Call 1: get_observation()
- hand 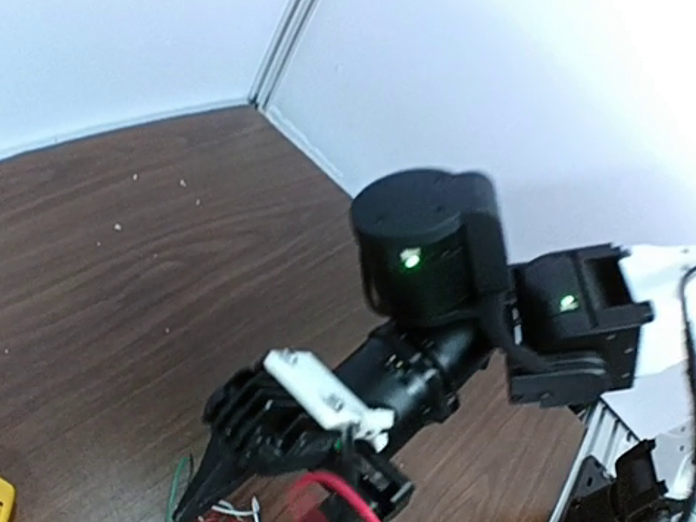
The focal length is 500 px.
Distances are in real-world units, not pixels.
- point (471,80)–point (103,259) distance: 488 mm
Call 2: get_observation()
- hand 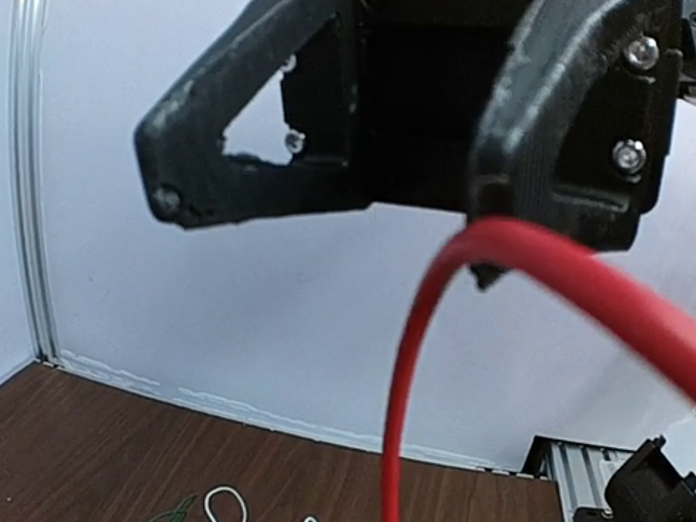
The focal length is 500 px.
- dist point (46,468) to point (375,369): 385 mm
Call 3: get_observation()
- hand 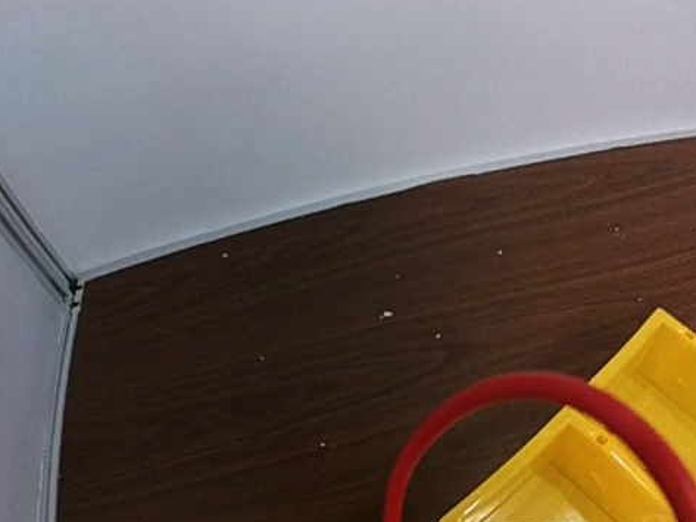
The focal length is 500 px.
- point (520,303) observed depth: 456 mm
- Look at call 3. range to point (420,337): 448 mm
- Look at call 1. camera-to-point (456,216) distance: 210 mm
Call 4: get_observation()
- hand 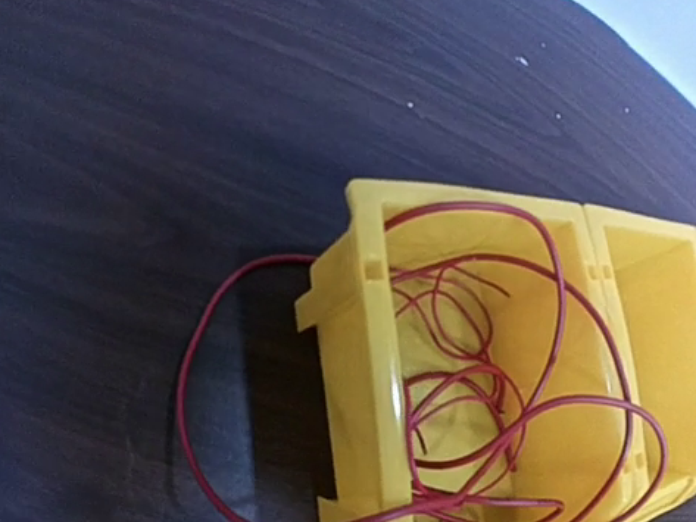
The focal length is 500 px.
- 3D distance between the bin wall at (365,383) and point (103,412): 115 mm
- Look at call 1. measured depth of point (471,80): 607 mm
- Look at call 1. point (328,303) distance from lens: 542 mm
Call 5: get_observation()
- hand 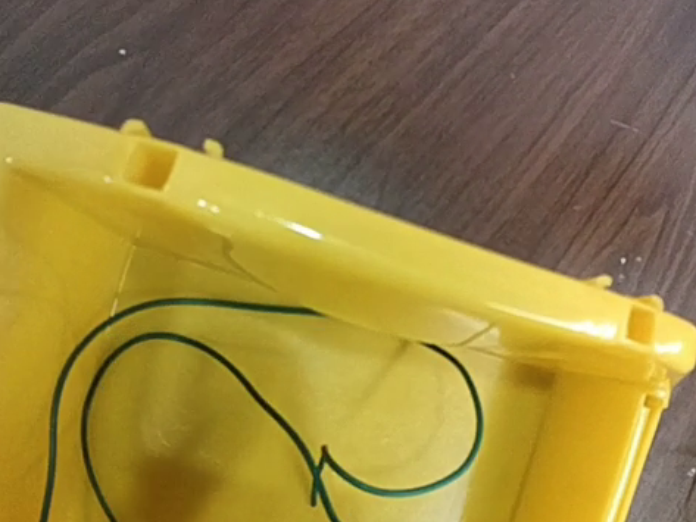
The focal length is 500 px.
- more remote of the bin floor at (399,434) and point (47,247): The bin floor at (399,434)
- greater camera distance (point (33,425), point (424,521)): Point (424,521)
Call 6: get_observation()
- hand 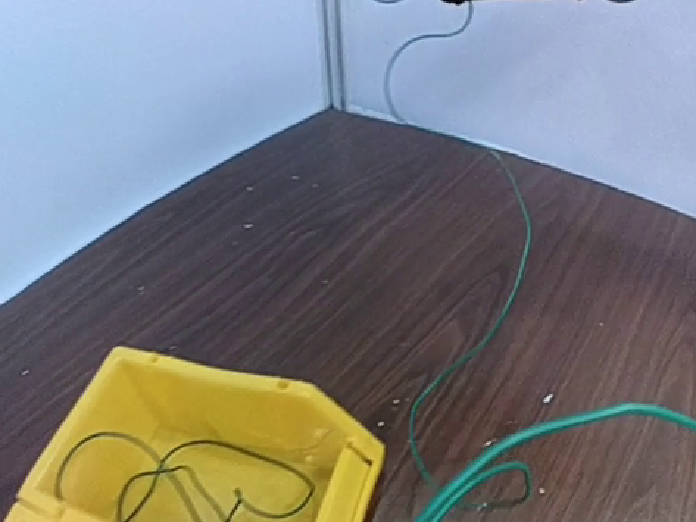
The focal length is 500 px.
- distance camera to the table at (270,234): 525 mm
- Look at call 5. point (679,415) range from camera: 163 mm
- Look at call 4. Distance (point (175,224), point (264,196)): 46 mm
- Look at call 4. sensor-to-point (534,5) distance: 422 mm
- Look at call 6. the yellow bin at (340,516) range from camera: 239 mm
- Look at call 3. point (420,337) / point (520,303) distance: 104 mm
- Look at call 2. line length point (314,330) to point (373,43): 461 mm
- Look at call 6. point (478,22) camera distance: 637 mm
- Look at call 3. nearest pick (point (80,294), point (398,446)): Point (398,446)
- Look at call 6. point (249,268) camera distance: 482 mm
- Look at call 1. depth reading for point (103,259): 450 mm
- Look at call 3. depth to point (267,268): 545 mm
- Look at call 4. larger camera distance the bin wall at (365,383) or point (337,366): Point (337,366)
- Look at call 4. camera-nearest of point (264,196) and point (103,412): Point (103,412)
